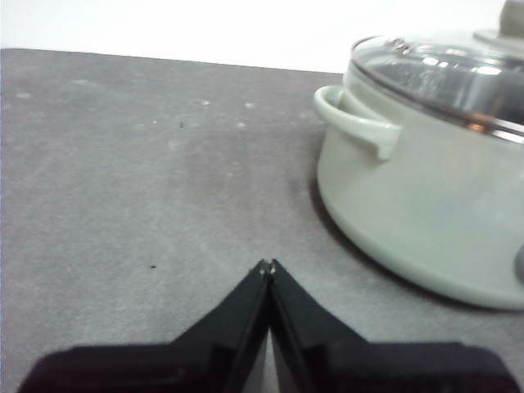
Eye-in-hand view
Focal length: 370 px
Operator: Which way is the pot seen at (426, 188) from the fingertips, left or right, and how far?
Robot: 0.098 metres right
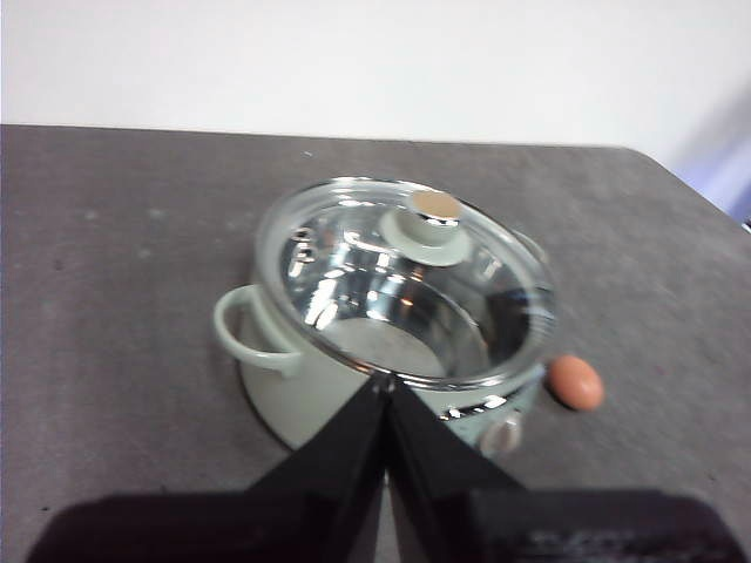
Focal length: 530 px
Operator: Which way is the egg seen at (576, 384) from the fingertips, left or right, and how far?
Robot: 0.183 metres right
